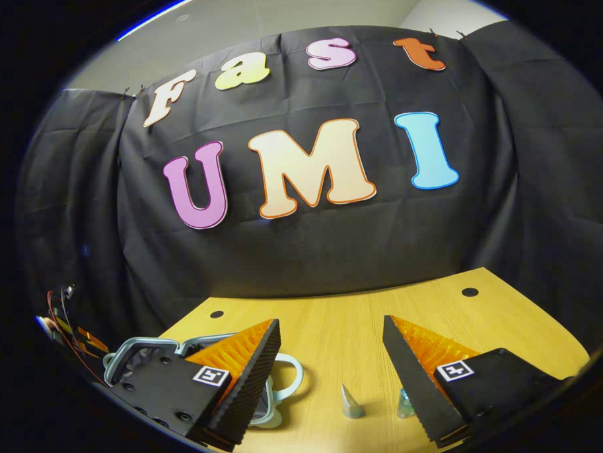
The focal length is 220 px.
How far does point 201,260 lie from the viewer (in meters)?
0.75

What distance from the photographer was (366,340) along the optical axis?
0.44 metres

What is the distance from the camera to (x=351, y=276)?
2.214 ft

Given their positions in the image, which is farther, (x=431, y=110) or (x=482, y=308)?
(x=431, y=110)

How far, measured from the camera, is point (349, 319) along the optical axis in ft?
1.81

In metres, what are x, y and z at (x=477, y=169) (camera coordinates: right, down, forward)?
(0.603, -0.234, 0.517)

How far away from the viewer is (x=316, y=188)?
64.3cm

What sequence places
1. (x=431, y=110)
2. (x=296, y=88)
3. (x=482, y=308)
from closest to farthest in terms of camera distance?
(x=482, y=308) < (x=431, y=110) < (x=296, y=88)

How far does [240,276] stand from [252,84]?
0.83 metres

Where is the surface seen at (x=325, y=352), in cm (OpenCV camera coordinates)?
(4.9, 35.3, 43.2)

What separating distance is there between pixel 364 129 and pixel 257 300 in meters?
0.81

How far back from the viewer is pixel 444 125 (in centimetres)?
52.8

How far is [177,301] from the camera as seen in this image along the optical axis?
0.82 meters

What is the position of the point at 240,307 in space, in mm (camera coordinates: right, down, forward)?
(-243, 350, 736)

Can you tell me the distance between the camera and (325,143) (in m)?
0.63

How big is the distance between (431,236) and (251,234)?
600mm

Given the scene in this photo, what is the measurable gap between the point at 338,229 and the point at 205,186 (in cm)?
48.8

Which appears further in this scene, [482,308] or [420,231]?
[420,231]

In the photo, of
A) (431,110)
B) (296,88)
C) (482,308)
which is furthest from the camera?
(296,88)

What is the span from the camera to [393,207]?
604mm

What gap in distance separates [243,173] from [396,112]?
0.57 m

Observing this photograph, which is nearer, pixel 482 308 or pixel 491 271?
pixel 482 308

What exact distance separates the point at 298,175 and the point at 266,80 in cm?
47.5
